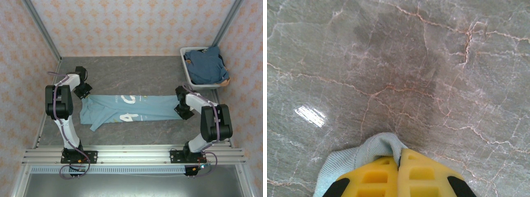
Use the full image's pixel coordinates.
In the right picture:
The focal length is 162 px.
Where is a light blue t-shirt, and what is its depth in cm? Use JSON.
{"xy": [371, 150], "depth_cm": 8.0}
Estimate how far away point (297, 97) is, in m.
0.08
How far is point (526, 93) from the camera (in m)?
0.09
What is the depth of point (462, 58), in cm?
7.9
